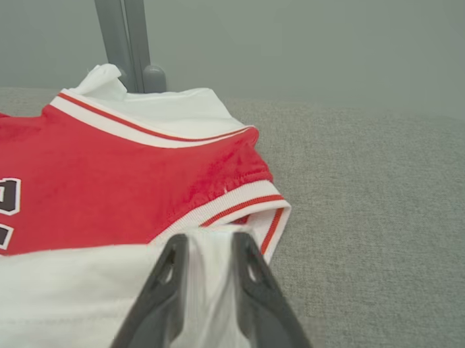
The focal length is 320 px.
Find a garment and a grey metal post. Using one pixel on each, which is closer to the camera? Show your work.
Garment: pixel (41, 152), depth ≈ 19.8 cm
Grey metal post: pixel (122, 33), depth ≈ 47.3 cm
Comparison: 19.8 < 47.3
Closer: garment
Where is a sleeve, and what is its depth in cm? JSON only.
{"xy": [41, 297], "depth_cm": 12.3}
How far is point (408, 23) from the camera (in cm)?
44.6
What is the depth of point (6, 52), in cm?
49.9
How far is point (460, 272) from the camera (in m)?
0.173
